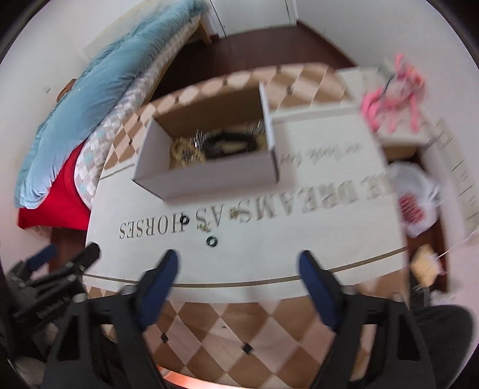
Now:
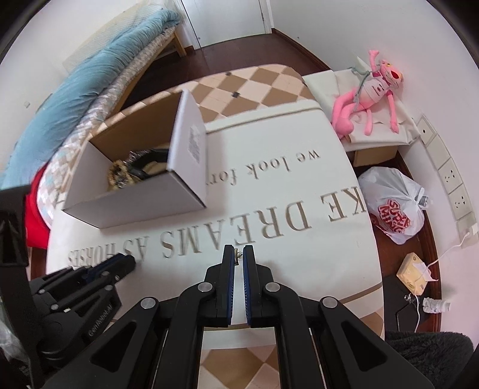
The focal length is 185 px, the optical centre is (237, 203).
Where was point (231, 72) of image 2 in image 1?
[280, 69]
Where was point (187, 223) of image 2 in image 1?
[261, 194]
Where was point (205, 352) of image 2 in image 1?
[275, 303]
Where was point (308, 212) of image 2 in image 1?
[355, 189]
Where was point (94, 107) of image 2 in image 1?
[132, 90]
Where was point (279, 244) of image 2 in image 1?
[335, 213]
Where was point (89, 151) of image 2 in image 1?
[154, 128]
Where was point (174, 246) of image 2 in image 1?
[251, 212]
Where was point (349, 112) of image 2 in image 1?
[375, 110]
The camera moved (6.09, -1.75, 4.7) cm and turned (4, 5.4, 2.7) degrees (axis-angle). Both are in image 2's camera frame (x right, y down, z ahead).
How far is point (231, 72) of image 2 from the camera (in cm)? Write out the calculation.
In image 1: (280, 69)
Lens distortion: too large to triangulate
Depth ≈ 29.4 cm
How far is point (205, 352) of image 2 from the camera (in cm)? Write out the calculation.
In image 1: (275, 303)
Lens distortion: too large to triangulate
Depth ≈ 12.9 cm
